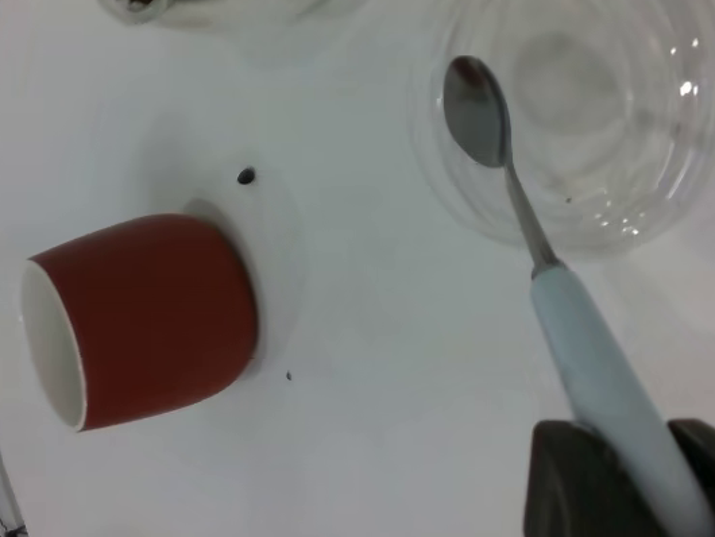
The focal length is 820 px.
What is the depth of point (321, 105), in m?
0.308
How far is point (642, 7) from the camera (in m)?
0.198
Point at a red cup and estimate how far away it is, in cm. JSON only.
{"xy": [140, 311], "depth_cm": 34.9}
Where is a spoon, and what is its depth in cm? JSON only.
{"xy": [609, 398], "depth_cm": 12.3}
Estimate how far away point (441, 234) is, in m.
0.271
